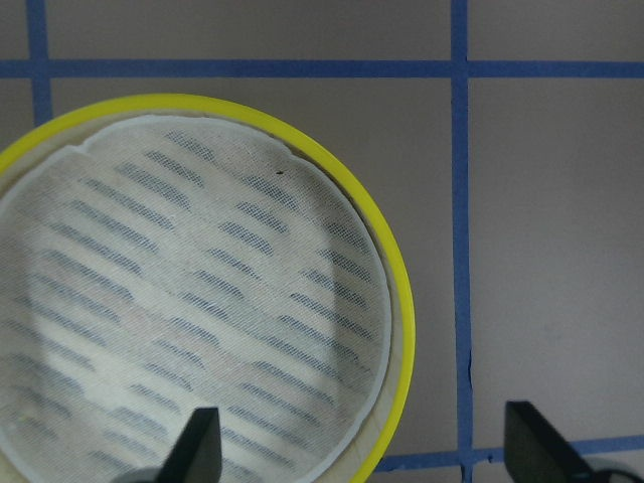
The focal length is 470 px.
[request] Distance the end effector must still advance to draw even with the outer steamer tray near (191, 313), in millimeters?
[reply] Approx. 89 mm
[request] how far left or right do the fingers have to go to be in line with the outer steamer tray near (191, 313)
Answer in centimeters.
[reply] 8.3 cm left
